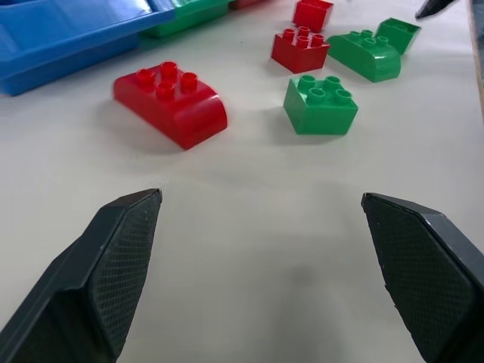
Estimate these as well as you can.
**Question:** What's the range from the camera to the long red block at 170,103 (millimetres)? Just the number.
**Answer:** 144

**Question:** What's the biggest dimension of the long red block at 170,103 (millimetres)? Just the number.
**Answer:** 52

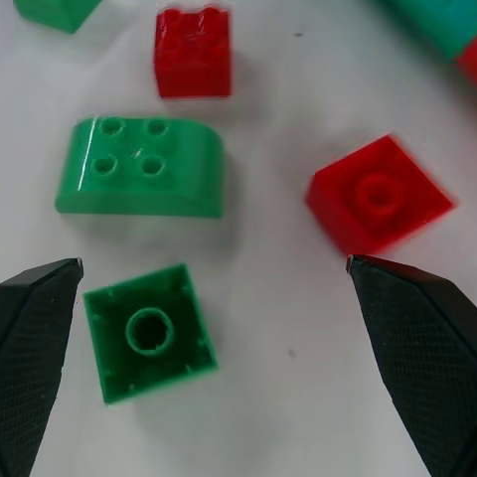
**Question:** What's the range from the camera to the upturned green block at 148,333 (millimetres)? Just the number.
**Answer:** 120

